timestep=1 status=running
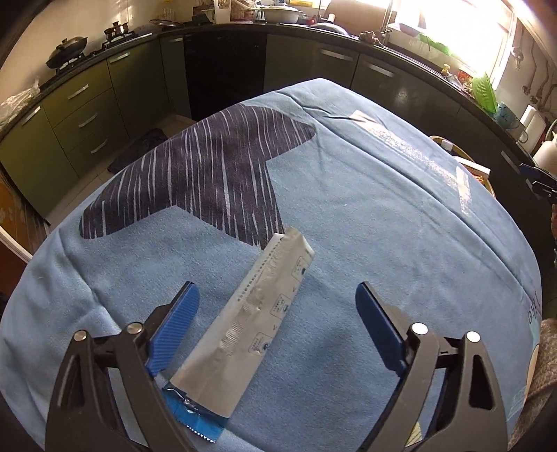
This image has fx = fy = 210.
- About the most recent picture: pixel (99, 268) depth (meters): 0.102
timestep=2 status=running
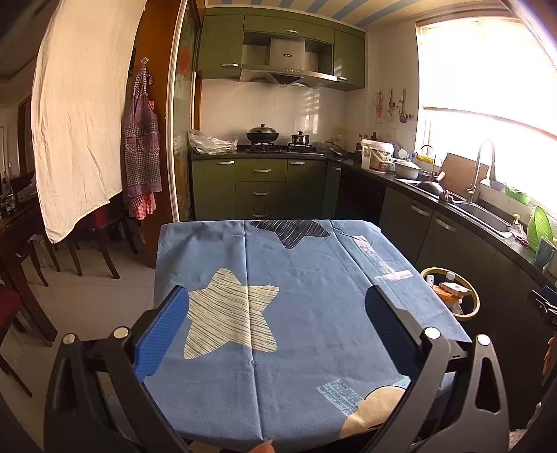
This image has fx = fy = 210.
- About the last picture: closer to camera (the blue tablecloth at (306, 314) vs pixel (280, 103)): blue tablecloth at (306, 314)
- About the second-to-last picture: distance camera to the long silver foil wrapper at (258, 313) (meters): 0.092
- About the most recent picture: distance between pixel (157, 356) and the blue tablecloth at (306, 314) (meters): 0.316
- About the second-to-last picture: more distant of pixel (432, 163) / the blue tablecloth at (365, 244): pixel (432, 163)
